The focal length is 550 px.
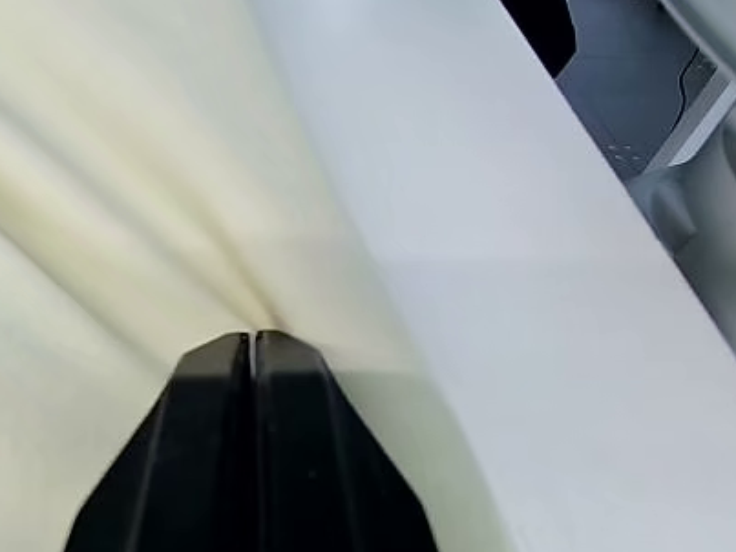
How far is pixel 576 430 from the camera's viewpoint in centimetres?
10.9

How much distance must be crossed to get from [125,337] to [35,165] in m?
0.042

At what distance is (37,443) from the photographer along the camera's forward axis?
72 millimetres

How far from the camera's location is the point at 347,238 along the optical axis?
0.362ft

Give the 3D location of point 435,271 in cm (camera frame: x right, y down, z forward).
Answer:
(1.3, -0.1, 11.5)

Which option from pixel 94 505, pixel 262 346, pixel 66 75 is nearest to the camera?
pixel 94 505

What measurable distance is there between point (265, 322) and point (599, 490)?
2.66 inches

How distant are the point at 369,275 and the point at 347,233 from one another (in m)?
0.010

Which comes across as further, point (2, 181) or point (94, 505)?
point (2, 181)

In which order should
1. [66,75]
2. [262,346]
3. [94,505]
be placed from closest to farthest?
[94,505]
[262,346]
[66,75]

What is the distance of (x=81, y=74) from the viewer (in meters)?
0.118

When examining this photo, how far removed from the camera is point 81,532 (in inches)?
2.15

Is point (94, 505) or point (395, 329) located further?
point (395, 329)

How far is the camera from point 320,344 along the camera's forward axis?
0.094 m

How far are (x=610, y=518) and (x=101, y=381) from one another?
3.56 inches

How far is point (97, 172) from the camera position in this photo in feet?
0.343

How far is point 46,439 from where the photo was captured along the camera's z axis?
2.85 inches

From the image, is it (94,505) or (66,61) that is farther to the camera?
(66,61)

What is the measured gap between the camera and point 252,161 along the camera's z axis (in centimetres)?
11.4

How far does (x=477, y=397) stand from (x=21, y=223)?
90 mm

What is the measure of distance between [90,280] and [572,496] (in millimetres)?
94

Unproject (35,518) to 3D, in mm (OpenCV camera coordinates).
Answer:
(-44, 32, 66)

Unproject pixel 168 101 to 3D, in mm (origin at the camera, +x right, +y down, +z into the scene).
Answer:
(-42, -37, 117)
